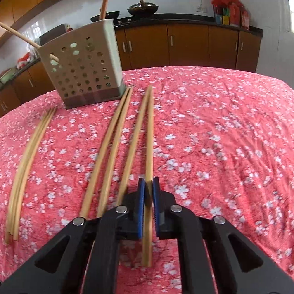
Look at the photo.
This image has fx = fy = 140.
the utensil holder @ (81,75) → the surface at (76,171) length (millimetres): 151
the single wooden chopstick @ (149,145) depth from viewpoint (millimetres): 152
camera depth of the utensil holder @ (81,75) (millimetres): 185
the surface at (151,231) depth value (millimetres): 97
